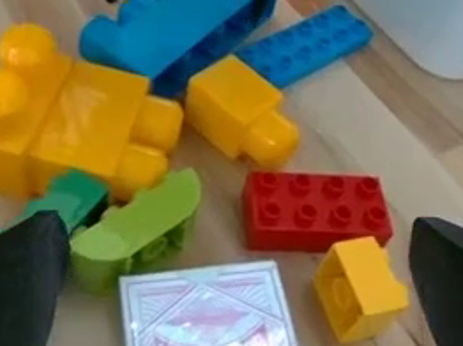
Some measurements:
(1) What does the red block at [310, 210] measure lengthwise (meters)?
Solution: 0.065 meters.
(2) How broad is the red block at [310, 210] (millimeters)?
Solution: 35 millimeters.
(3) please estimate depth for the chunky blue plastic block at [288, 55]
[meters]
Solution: 0.334 meters.
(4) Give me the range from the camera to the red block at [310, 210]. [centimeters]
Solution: 26.0 centimeters.
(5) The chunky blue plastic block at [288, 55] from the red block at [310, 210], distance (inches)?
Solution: 4.3 inches.
